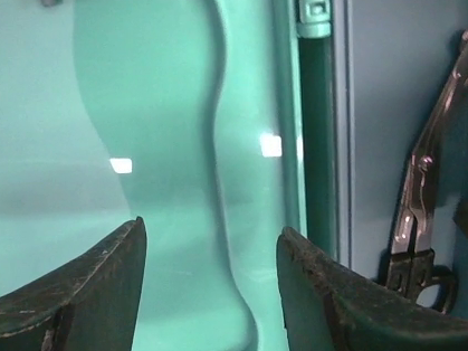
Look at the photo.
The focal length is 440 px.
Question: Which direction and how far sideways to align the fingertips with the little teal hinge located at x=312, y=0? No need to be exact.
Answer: Right: 3 cm.

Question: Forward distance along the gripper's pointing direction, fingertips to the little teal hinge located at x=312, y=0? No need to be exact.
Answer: 4 cm.

